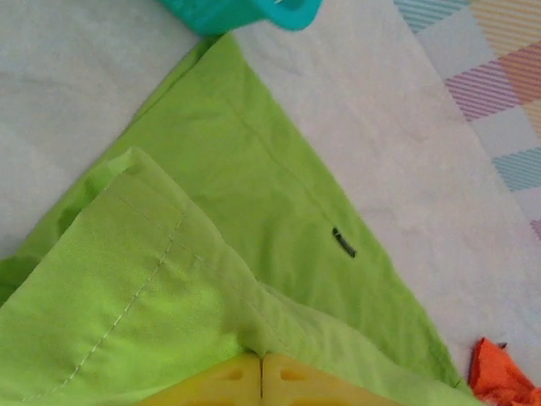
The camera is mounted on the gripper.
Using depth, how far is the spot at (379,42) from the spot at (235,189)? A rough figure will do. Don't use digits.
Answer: Three hundred twenty-five millimetres.
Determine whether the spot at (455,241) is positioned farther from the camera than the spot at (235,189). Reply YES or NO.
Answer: YES.
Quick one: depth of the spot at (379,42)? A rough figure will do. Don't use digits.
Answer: Five hundred thirty-eight millimetres.
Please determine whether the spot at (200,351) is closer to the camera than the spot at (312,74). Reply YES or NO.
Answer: YES.
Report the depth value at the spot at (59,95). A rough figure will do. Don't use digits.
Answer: Two hundred seventy-nine millimetres.
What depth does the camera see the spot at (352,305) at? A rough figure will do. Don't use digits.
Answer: Four hundred fifteen millimetres.
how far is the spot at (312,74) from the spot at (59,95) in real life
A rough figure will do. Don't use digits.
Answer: Two hundred sixty-one millimetres.
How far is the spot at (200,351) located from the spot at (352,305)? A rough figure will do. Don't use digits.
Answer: Three hundred forty-three millimetres.
